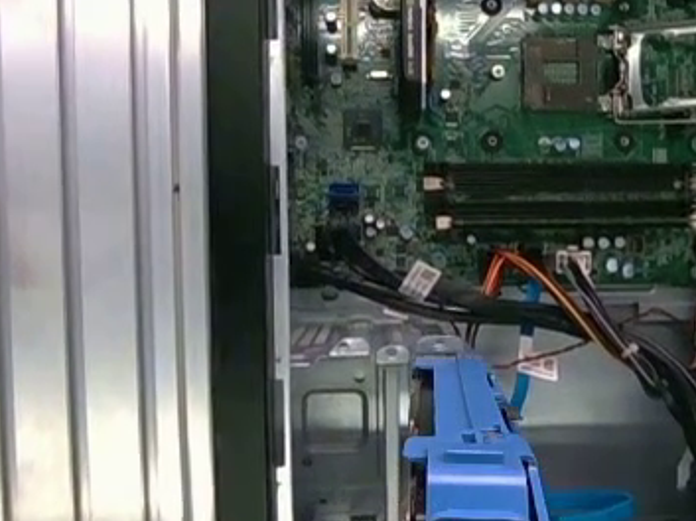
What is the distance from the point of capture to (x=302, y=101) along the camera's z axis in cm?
43.0

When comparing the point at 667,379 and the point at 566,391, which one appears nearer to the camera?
the point at 667,379

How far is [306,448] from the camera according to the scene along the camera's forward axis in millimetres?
448

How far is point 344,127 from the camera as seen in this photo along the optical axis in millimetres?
429

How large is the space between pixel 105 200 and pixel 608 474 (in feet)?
1.086

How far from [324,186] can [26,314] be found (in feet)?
0.605

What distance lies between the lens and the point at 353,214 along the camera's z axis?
1.408 feet

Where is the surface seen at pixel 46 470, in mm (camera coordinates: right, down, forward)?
(-171, 120, 459)

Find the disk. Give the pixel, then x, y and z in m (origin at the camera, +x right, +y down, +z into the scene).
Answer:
[478, 480], at (0.022, 0.036, 0.128)

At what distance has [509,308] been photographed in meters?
0.371

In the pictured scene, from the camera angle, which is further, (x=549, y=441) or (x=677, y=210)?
(x=549, y=441)

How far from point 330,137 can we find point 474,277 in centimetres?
10.9

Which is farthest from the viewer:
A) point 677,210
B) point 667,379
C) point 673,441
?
point 673,441

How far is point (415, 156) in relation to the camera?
0.430 m

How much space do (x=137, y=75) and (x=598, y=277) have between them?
282 millimetres

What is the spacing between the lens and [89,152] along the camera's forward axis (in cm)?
45.3

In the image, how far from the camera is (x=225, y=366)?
0.910 feet

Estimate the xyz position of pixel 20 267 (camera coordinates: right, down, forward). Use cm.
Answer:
(-18.3, 0.4, 45.7)
